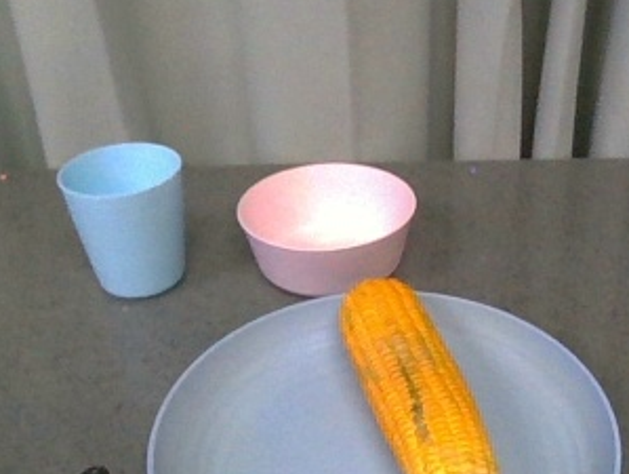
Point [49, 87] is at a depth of 0.706 m.
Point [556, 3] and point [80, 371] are 0.434 m apart.
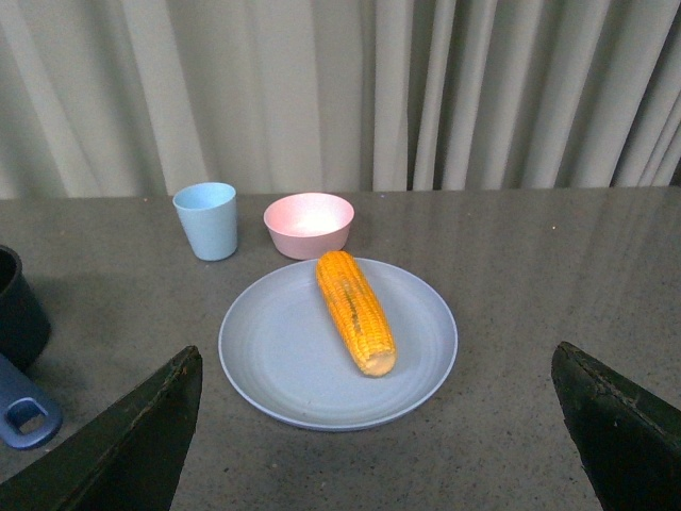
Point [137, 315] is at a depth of 0.460 m.
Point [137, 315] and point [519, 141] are 0.628 m apart.
